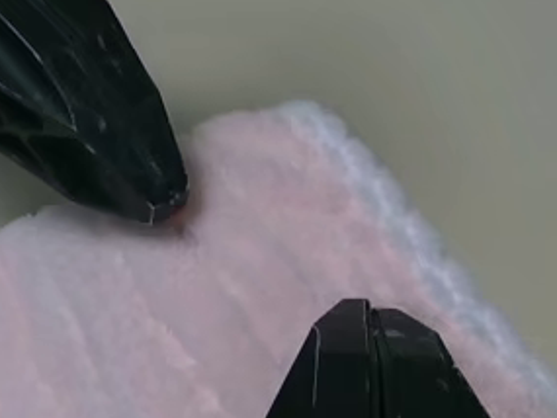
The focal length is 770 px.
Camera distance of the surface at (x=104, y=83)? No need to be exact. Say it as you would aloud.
fourteen centimetres
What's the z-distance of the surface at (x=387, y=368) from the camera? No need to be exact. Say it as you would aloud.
ten centimetres
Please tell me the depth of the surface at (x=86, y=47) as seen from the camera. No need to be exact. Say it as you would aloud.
fourteen centimetres
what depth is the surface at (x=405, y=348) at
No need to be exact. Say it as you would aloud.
ten centimetres
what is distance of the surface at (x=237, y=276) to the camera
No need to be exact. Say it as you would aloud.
fourteen centimetres
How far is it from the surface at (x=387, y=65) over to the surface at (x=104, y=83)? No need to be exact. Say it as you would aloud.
fifteen centimetres
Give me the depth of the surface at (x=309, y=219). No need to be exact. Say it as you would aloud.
fifteen centimetres
